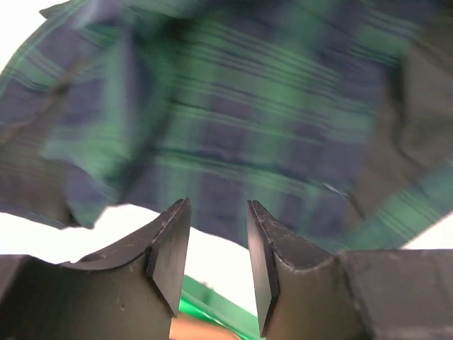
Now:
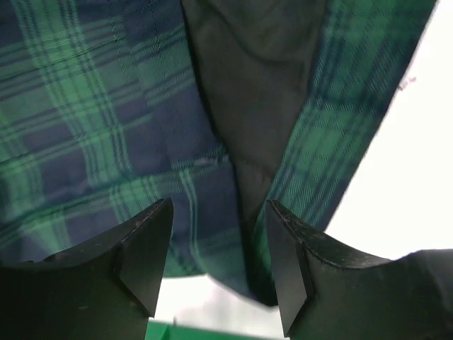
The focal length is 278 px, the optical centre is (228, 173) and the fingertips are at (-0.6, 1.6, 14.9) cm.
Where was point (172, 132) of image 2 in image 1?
[327, 161]
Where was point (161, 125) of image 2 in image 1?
[324, 153]
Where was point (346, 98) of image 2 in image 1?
[432, 198]
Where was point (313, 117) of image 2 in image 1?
[406, 198]
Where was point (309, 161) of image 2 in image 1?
[393, 222]
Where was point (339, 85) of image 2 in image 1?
[434, 190]
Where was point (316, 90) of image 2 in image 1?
[419, 185]
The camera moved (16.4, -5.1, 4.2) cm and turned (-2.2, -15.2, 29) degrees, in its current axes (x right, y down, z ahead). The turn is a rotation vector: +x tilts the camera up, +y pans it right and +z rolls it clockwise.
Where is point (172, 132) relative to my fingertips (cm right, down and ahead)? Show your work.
Match in image 1: (327, 161)
Lens distortion: small
Without the rotation = (327, 161) rotated by (2.2, 15.2, -29) degrees = (394, 75)
Parallax in x = 394 - 172 = 222 px
Pixels from centre = 394 - 228 = 166 px
Depth = (focal length * move right - pixels from centre * move ahead) / parallax = (278 * 16.4 - 166 * 4.2) / 222 = (4559.2 - 697.2) / 222 = 3862 / 222 = 17.4 cm
Right of the camera = (x - centre x) * depth / focal length = (172 - 228) * 17.4 / 278 = -3.5 cm
Down from the camera = (y - centre y) * depth / focal length = (132 - 173) * 17.4 / 278 = -2.6 cm
Offset = (right, down, depth) - fingertips = (-3.5, -2.6, 17.4) - (-0.6, 1.6, 14.9) = (-2.9, -4.2, 2.5) cm
Would the fingertips close on that exact spot? no
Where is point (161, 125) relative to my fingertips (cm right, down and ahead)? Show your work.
Match in image 1: (324, 153)
Lens distortion: small
Without the rotation = (324, 153) rotated by (2.2, 15.2, -29) degrees = (386, 69)
Parallax in x = 386 - 161 = 225 px
Pixels from centre = 386 - 228 = 158 px
Depth = (focal length * move right - pixels from centre * move ahead) / parallax = (278 * 16.4 - 158 * 4.2) / 225 = (4559.2 - 663.6) / 225 = 3895.6 / 225 = 17.3 cm
Right of the camera = (x - centre x) * depth / focal length = (161 - 228) * 17.3 / 278 = -4.2 cm
Down from the camera = (y - centre y) * depth / focal length = (125 - 173) * 17.3 / 278 = -3.0 cm
Offset = (right, down, depth) - fingertips = (-4.2, -3.0, 17.3) - (-0.6, 1.6, 14.9) = (-3.6, -4.6, 2.4) cm
Would the fingertips close on that exact spot? no
